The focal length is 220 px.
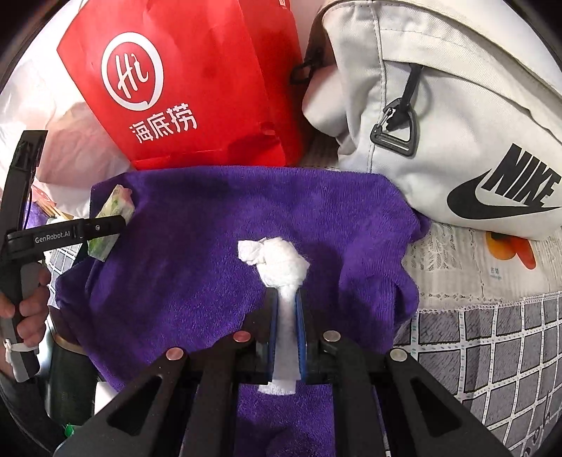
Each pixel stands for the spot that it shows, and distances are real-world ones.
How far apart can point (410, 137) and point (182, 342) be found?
0.715ft

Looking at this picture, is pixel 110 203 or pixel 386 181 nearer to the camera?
pixel 386 181

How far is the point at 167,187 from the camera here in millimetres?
215

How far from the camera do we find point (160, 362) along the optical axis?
56 millimetres

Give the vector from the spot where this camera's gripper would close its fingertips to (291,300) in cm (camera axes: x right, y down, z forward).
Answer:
(0.2, -0.3, -1.3)

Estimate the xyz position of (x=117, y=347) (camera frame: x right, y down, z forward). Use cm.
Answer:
(-16.1, 10.3, 14.0)

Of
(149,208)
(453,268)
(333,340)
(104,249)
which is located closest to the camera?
(333,340)

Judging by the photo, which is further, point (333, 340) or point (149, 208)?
point (149, 208)

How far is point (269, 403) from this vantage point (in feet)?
0.350

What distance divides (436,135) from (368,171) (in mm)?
59

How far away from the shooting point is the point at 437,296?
126mm

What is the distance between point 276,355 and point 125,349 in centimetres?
15.2

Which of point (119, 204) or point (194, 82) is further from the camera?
point (119, 204)

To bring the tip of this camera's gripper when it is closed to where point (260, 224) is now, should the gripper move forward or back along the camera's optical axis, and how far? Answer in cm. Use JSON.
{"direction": "forward", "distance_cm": 4.9}

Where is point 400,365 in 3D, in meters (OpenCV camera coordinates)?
(0.039, 0.043, 0.057)

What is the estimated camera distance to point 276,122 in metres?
0.152

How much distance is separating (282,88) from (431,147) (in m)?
0.121

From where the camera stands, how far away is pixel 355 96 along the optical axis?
12.3 cm

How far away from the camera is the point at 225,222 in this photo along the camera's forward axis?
0.189 meters

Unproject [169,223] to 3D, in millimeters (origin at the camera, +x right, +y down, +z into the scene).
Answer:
(-124, -17, 206)

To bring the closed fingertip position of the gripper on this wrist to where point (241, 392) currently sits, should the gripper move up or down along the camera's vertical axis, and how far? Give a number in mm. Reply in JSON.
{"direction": "down", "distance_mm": 64}

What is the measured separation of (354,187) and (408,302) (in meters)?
0.086

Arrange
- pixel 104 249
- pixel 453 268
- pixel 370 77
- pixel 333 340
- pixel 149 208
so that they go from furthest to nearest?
pixel 149 208 → pixel 104 249 → pixel 453 268 → pixel 370 77 → pixel 333 340

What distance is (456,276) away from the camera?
0.129 metres

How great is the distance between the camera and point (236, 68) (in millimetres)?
109

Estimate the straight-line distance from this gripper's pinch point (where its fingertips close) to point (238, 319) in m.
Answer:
0.041

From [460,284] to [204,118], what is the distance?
24.3cm
